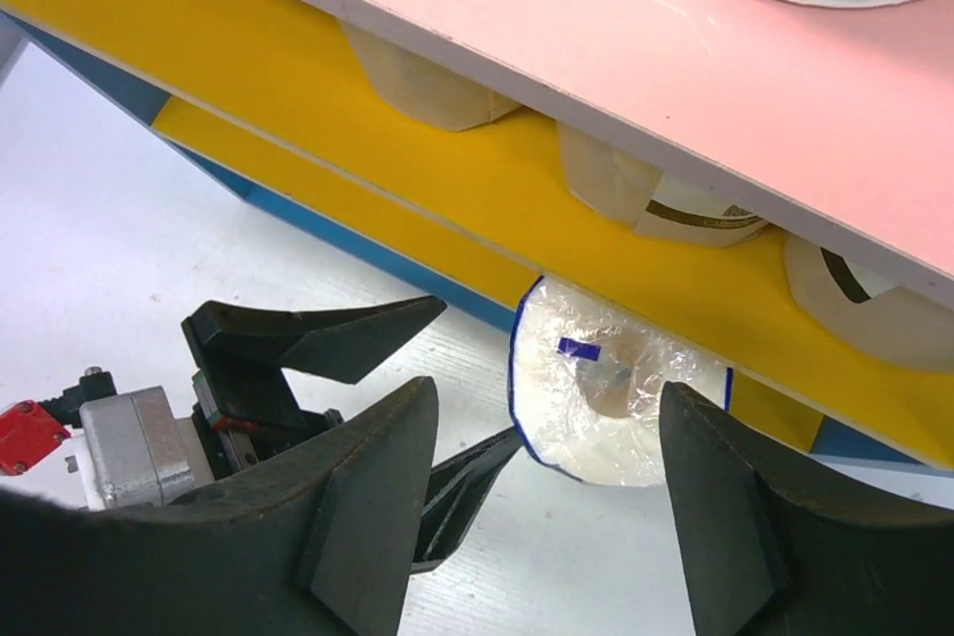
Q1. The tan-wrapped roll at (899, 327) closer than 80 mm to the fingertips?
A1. no

